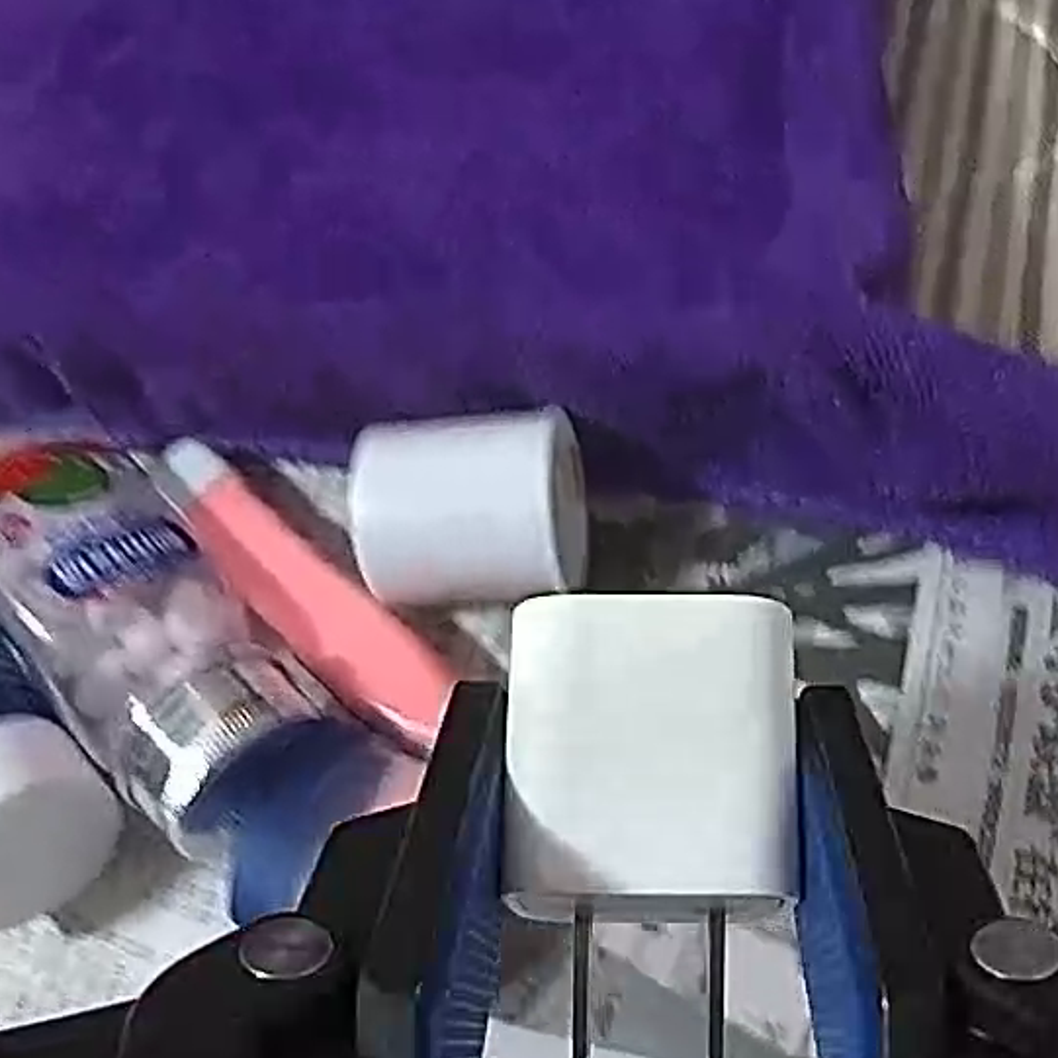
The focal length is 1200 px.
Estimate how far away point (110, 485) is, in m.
0.18
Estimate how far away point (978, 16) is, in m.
0.26
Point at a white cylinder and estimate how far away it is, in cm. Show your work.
Position in the image: (468, 509)
Opposite edges: (350, 523), (583, 501)
Size in pixels = √((583 − 350)² + (523 − 501)²) = 234 px
Actual size ≈ 3.5 cm
Distance from the camera = focal length × actual size / size in pixels = 1200 × 3.5 / 234 = 17.9 cm
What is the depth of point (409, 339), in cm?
17.7
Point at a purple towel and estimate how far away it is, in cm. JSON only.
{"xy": [284, 104], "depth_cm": 26.0}
